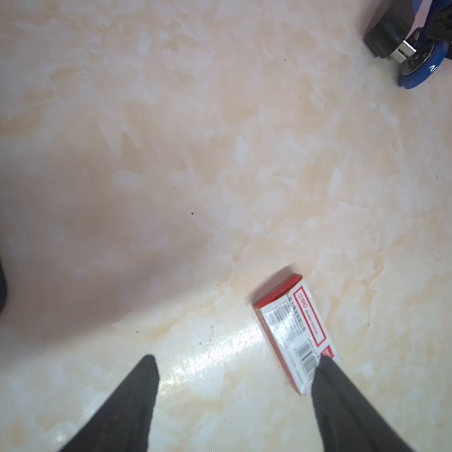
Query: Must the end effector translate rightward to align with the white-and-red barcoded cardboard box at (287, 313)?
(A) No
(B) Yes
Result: (B)
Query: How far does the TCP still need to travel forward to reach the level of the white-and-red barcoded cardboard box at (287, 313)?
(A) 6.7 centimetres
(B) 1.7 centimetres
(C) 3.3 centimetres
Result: (A)
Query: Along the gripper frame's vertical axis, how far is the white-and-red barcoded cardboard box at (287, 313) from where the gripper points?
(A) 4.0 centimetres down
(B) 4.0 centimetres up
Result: (A)
